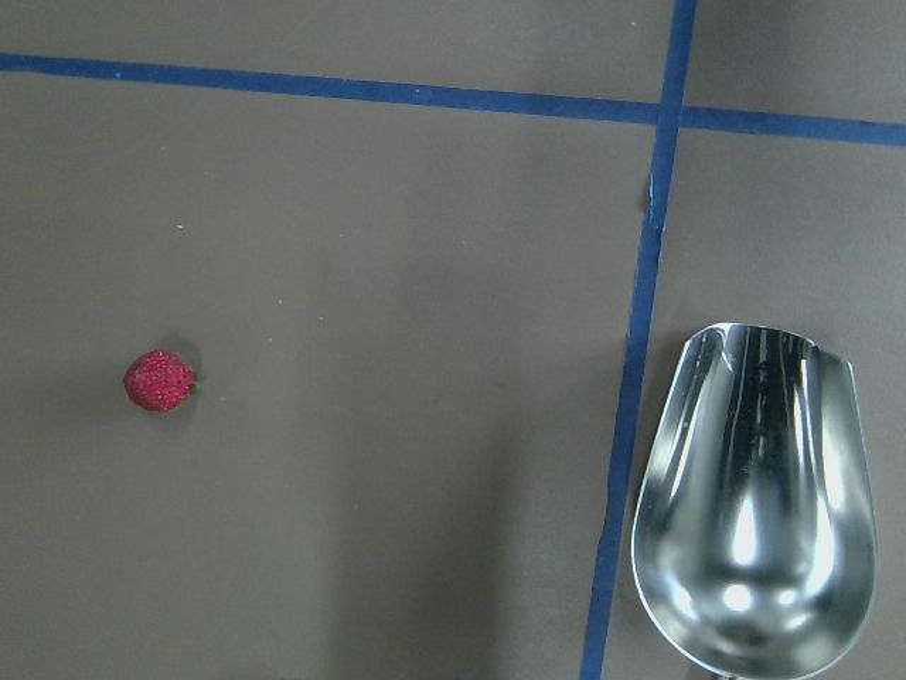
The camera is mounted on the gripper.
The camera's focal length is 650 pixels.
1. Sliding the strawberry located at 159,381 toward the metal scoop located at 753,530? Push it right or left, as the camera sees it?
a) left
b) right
b)
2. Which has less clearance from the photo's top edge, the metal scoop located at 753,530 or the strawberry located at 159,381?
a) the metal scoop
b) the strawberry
b)
